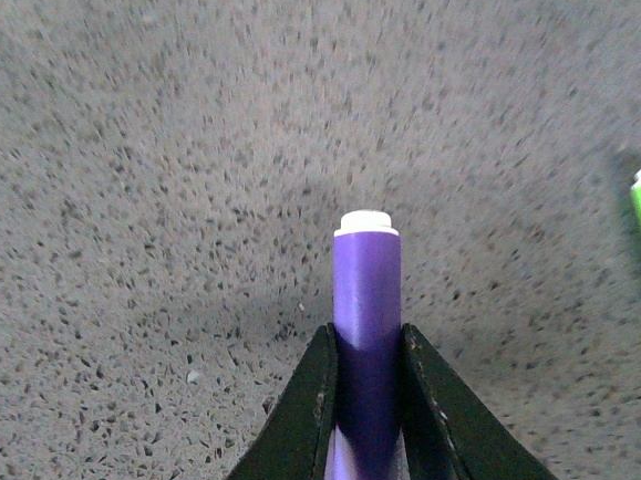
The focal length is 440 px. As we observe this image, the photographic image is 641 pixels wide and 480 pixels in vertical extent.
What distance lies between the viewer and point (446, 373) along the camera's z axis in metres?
0.08

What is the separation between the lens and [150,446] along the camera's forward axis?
0.390ft

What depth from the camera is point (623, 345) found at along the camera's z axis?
11.7cm

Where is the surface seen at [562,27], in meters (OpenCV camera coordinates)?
(0.078, -0.068, 0.141)

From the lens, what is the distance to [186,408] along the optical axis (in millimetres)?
121

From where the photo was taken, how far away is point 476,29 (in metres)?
0.14

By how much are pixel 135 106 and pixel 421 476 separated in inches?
5.33

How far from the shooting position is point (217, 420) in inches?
4.70

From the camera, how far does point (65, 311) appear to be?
0.13 meters

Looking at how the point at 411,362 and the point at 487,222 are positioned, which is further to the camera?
the point at 487,222

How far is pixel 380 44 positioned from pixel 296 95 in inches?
1.28

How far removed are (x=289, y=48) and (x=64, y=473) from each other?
14.4cm

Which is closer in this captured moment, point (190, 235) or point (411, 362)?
point (411, 362)

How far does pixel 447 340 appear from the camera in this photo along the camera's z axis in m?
0.12

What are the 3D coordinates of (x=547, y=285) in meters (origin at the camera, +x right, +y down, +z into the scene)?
(0.064, 0.013, 0.123)

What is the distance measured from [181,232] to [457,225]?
0.08 meters

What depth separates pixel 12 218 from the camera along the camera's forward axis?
13.9 centimetres

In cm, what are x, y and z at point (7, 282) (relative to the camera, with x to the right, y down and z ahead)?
(-9.6, 1.3, 13.4)

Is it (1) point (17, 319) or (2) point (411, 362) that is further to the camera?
(1) point (17, 319)

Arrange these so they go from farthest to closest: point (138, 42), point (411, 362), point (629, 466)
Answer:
1. point (138, 42)
2. point (629, 466)
3. point (411, 362)

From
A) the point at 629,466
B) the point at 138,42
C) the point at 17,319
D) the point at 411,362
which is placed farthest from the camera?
the point at 138,42

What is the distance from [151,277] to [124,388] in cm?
3.2

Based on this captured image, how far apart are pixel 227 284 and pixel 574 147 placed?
0.363 feet
